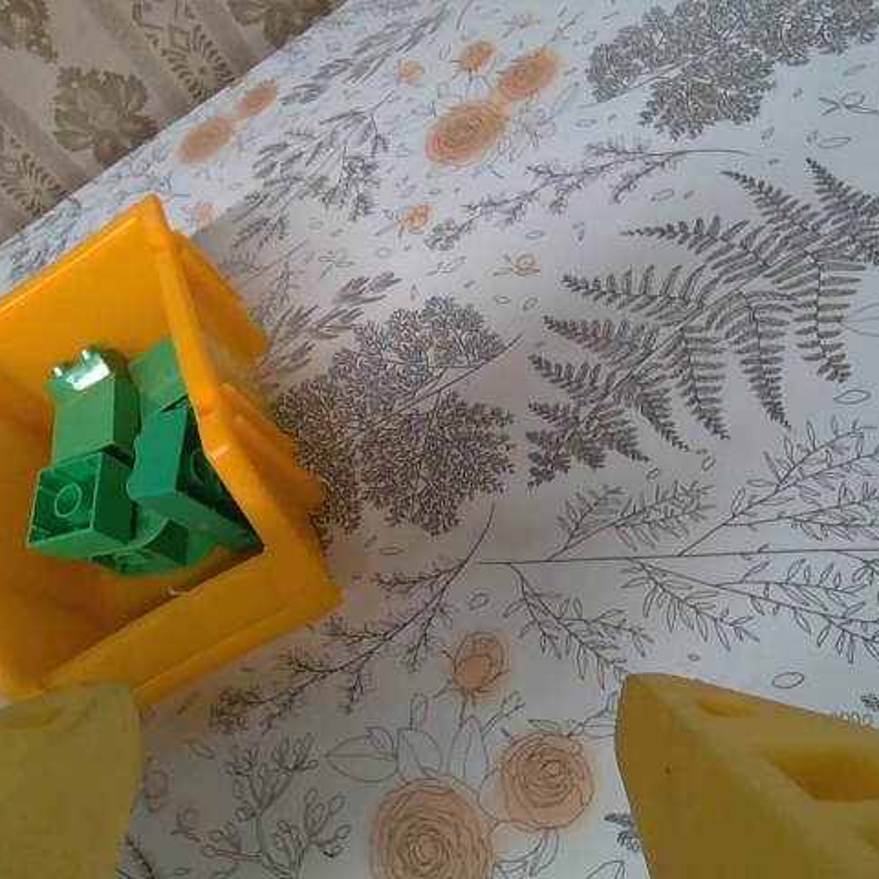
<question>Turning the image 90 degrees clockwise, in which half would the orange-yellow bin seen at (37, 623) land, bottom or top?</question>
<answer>top</answer>
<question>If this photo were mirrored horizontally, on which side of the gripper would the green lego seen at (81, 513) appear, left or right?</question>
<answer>right</answer>
